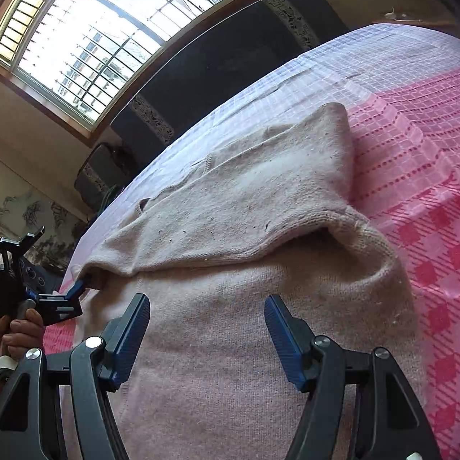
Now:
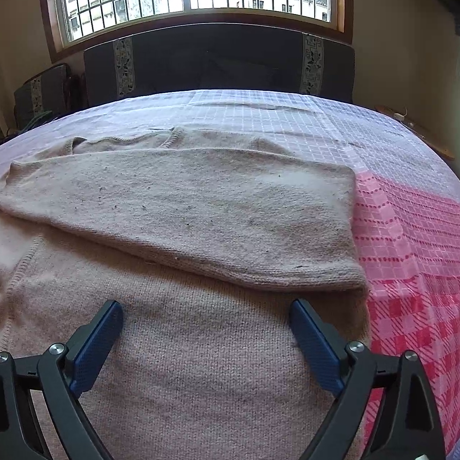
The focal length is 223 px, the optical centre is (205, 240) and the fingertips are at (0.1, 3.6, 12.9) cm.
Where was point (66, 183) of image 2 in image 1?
[140, 238]
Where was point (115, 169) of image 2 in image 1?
[165, 213]
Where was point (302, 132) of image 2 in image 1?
[305, 96]
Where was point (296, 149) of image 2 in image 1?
[305, 115]
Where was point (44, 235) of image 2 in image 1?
[143, 280]
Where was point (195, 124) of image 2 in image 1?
[223, 142]
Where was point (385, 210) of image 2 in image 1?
[399, 122]
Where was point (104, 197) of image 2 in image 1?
[163, 237]
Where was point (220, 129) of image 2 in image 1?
[243, 135]
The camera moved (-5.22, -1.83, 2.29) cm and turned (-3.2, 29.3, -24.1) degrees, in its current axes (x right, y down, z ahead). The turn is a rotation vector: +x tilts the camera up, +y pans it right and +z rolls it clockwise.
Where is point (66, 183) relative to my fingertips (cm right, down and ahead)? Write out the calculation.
Match in image 1: (140, 238)
Lens distortion: too large to triangulate
Estimated depth ≈ 18.4 cm
Right of the camera ≈ -13.8 cm
Down from the camera ≈ -5.6 cm
From the fingertips = (right, down, depth) - fingertips = (-13.8, -5.6, 18.4) - (0.1, 3.6, 12.9) = (-13.9, -9.2, 5.5) cm
If I closed now, would that point be between the fingertips? no
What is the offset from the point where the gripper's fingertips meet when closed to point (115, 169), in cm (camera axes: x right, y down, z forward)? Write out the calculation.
Match in image 1: (165, 213)
Lens distortion: too large to triangulate
Estimated depth ≈ 18.8 cm
Right of the camera ≈ -8.4 cm
Down from the camera ≈ -6.7 cm
From the fingertips = (right, down, depth) - fingertips = (-8.4, -6.7, 18.8) - (0.1, 3.6, 12.9) = (-8.5, -10.3, 5.9) cm
If I closed now, would that point be between the fingertips? no
